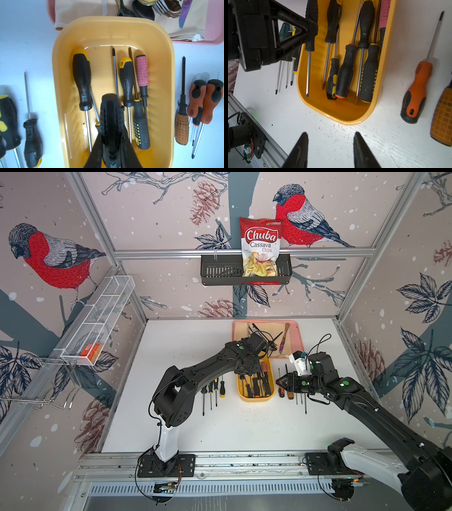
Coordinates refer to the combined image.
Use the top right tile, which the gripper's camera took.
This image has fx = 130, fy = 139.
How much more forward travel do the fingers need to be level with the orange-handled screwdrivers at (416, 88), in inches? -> 3.3 in.
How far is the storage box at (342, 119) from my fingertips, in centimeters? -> 10.0 cm.
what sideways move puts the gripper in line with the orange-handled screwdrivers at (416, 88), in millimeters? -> Right: 122 mm.
